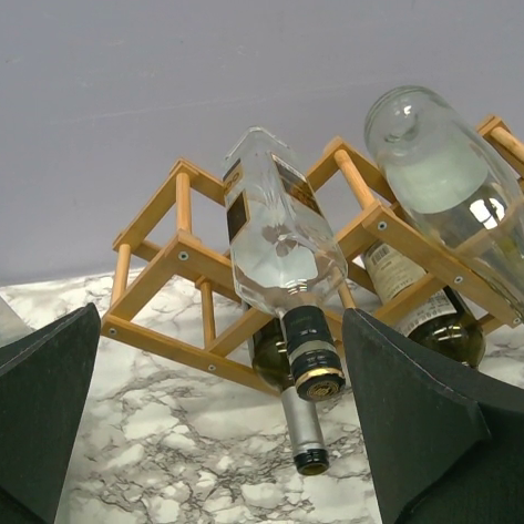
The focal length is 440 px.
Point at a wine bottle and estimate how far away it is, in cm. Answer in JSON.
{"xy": [266, 346], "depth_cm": 41.2}
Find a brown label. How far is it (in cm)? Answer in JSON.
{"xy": [296, 185], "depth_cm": 35.9}
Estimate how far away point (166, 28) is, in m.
0.467
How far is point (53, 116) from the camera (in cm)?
52.1
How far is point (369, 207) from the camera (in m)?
0.330
